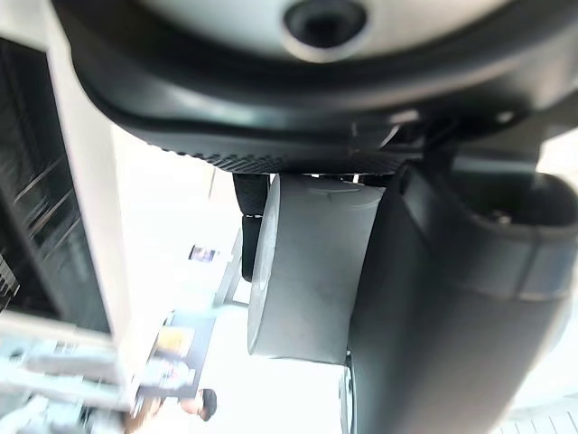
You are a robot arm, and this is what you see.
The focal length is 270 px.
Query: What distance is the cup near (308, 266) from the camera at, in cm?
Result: Approx. 7.5 centimeters.
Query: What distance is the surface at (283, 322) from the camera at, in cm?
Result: Approx. 7.8 centimeters.
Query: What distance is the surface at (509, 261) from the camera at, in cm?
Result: Approx. 3.5 centimeters.
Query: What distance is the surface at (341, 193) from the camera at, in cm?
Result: Approx. 8.4 centimeters.
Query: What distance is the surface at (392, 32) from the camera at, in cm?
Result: Approx. 3.7 centimeters.
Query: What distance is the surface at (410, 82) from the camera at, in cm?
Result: Approx. 4.1 centimeters.
